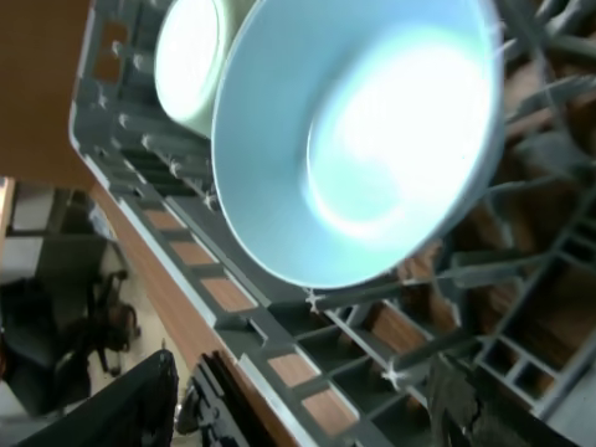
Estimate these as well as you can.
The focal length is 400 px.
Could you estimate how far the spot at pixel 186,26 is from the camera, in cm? 27.5cm.
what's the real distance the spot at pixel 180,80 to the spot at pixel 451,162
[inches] 8.1in.
